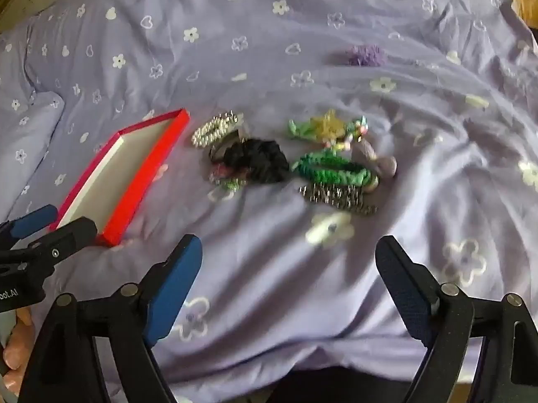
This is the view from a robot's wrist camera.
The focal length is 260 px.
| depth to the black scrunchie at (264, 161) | 28 cm |
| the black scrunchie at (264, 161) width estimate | 8 cm |
